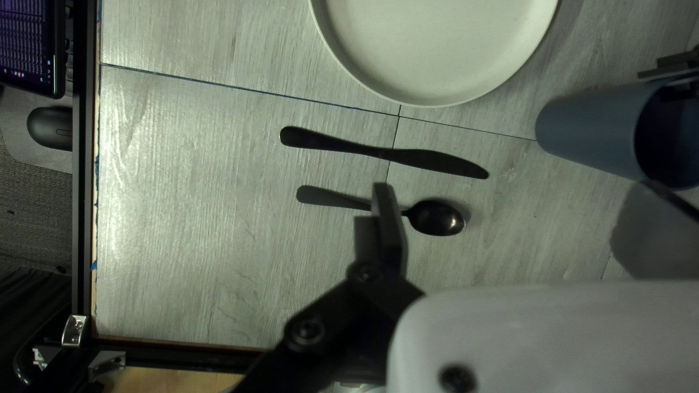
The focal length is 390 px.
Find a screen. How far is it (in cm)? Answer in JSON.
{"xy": [30, 47], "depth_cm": 36.5}
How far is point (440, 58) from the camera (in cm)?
41.1
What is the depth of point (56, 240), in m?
1.229
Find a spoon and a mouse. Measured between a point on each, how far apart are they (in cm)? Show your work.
Spoon: pixel (437, 217), depth ≈ 45.7 cm
Mouse: pixel (49, 128), depth ≈ 82.0 cm
Offset in the image plane ≈ 74.2 cm
Depth offset = 82.0 − 45.7 = 36.3 cm
Straight-line distance = √(offset in the image plane² + depth offset²) = √(74.2² + 36.3²) = 82.6 cm
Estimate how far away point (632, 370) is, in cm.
6.7
